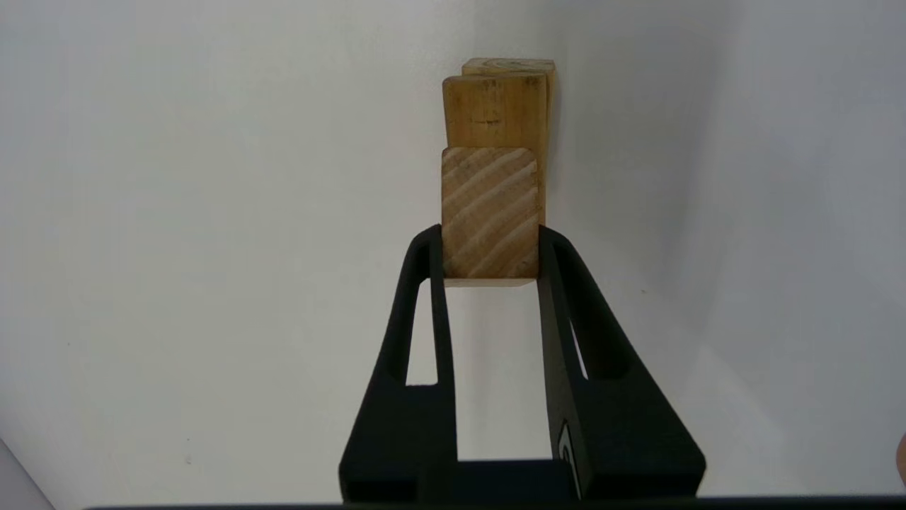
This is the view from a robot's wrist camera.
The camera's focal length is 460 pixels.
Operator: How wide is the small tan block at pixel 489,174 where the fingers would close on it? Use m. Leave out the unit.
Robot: 0.025
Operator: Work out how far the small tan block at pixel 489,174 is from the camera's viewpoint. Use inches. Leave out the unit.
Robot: 4.6
